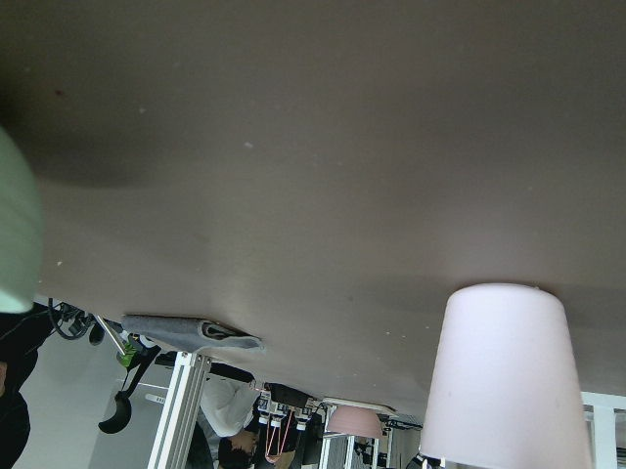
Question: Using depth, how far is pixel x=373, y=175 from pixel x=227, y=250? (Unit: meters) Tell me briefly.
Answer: distance from pixel x=373, y=175 to pixel x=227, y=250 is roughly 0.121 m

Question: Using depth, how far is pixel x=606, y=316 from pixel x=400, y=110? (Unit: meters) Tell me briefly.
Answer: distance from pixel x=606, y=316 to pixel x=400, y=110 is roughly 0.204 m

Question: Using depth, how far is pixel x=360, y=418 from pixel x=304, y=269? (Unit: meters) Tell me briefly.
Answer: distance from pixel x=360, y=418 to pixel x=304, y=269 is roughly 1.410 m

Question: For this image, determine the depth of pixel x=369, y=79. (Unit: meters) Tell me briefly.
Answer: Seen from the camera, pixel x=369, y=79 lies at a depth of 0.109 m.

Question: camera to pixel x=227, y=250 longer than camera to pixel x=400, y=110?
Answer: yes

